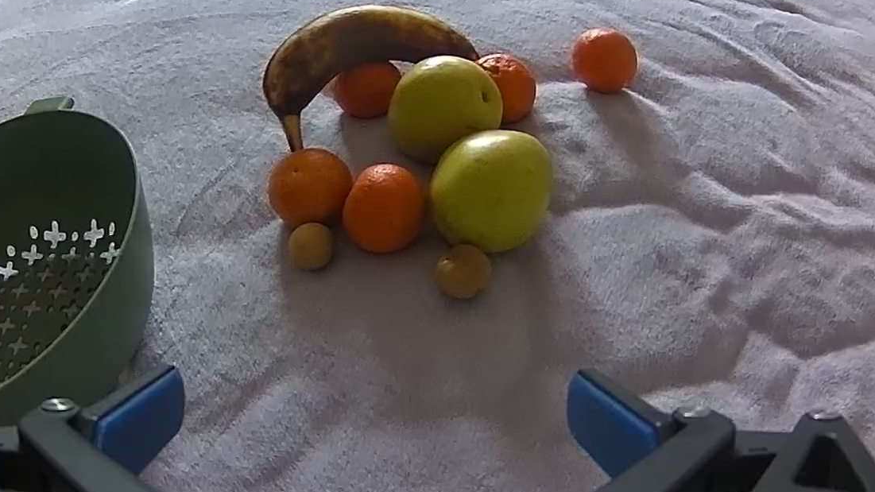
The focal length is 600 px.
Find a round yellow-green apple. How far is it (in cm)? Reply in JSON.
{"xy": [489, 186], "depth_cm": 28.9}
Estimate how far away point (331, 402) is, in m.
0.27
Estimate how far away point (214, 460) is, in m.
0.26
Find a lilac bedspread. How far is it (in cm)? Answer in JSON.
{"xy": [781, 229], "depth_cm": 30.4}
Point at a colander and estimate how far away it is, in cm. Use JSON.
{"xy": [26, 229], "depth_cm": 34.4}
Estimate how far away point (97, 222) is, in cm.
34.4
